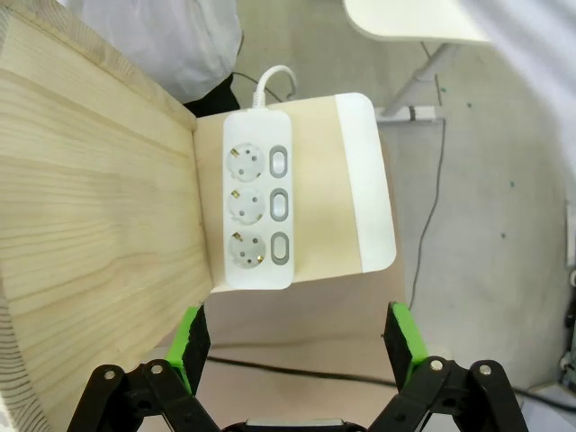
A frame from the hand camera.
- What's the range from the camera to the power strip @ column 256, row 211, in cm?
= 31.3
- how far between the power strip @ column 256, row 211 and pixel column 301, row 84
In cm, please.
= 111.8
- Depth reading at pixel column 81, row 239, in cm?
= 13.9
